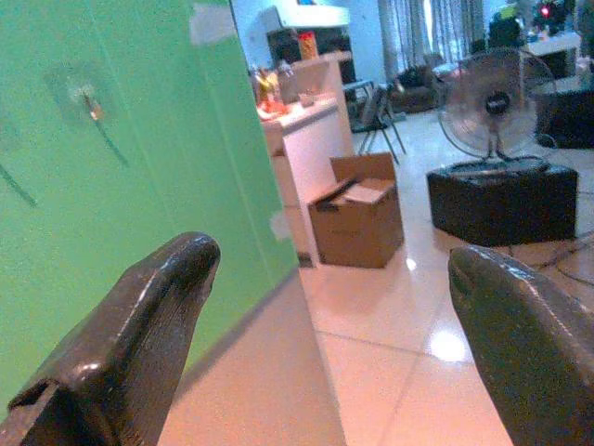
What distance separates the spot at pixel <487, 280> from the camera? No need to be exact.
Answer:
85 millimeters
What distance separates the spot at pixel <44, 22> from the camera? No need to be exact.
Answer:
316 millimeters
What distance separates the spot at pixel <537, 335> from the camera? No need to be exact.
Answer:
70 millimeters
What distance separates the spot at pixel <134, 348> from the camera? No need to be exact.
Answer:
63 millimeters
